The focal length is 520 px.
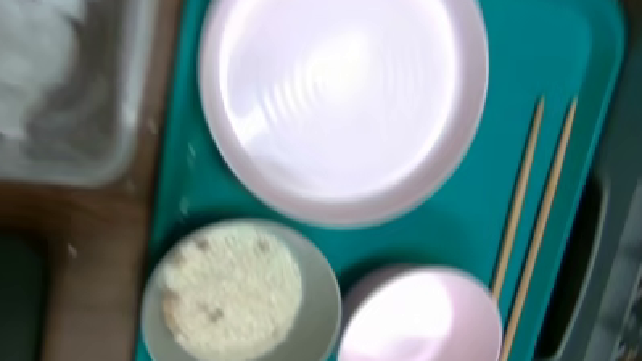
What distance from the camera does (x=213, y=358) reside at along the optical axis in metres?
0.341

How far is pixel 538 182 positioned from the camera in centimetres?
40.4

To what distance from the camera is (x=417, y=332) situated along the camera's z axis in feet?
1.287

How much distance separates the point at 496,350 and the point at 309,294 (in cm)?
13.9

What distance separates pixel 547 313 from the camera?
42.0cm

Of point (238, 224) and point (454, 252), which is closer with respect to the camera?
point (238, 224)

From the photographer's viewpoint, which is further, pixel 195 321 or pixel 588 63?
pixel 588 63

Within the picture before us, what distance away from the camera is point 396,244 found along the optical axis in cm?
37.8

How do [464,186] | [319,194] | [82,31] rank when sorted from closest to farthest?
[82,31]
[319,194]
[464,186]

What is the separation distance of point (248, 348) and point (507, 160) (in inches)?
9.04

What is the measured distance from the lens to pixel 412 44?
34.8 centimetres

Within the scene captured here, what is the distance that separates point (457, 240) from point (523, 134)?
9.0cm

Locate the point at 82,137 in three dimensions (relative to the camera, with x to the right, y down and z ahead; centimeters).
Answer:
(-14.3, -2.6, 30.5)

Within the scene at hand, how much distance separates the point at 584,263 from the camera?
1.307 ft

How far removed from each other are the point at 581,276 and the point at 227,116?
28.5cm

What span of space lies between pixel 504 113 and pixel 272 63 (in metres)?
0.172

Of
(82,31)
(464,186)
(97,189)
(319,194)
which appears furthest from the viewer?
(464,186)

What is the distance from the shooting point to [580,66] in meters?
0.398

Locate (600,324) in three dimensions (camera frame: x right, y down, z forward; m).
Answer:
(0.199, 0.103, 0.380)

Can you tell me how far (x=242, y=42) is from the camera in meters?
0.316

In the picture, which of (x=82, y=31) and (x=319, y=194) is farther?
(x=319, y=194)

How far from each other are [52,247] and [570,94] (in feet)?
1.226

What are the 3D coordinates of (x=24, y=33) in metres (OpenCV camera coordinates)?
(-0.153, -0.076, 0.263)
